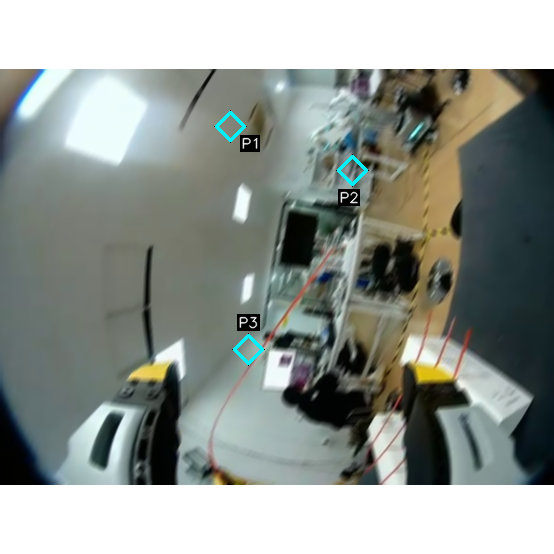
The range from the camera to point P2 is 2.60 m.
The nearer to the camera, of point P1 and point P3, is point P1.
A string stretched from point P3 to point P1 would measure 4.92 m.
